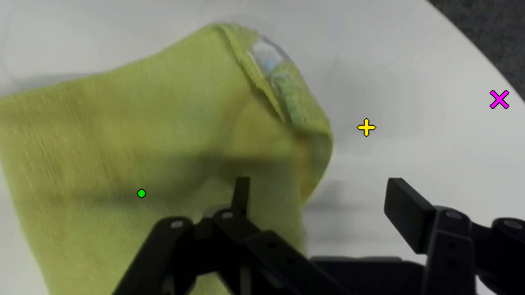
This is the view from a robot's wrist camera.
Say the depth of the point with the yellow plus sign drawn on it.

0.214 m

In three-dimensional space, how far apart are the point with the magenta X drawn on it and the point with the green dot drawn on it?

0.280 m

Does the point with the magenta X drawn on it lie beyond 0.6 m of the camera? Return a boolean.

false

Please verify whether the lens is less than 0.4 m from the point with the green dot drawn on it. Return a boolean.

true

